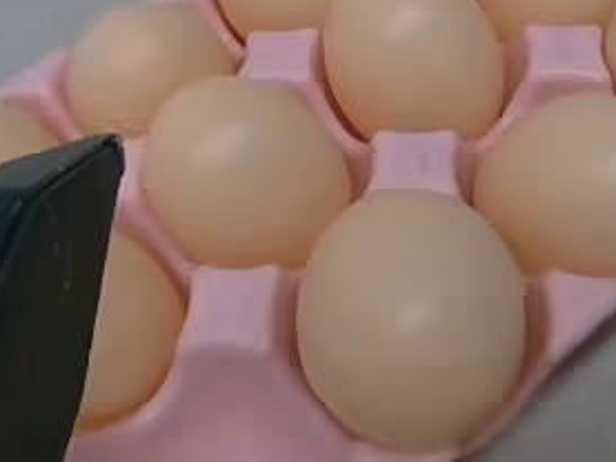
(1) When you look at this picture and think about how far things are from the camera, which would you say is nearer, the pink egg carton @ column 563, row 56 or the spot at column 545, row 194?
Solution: the spot at column 545, row 194
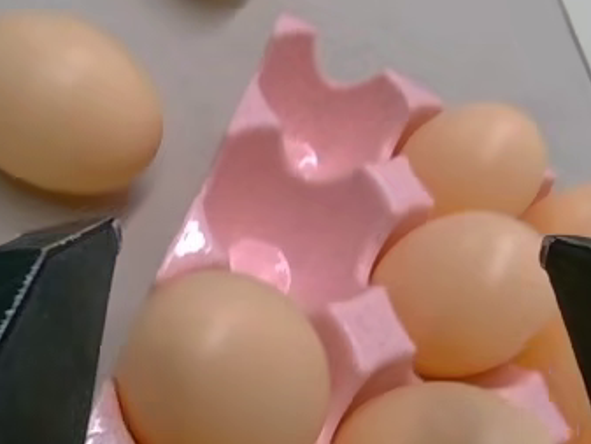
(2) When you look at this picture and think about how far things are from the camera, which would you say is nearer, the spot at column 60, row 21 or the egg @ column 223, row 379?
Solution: the egg @ column 223, row 379
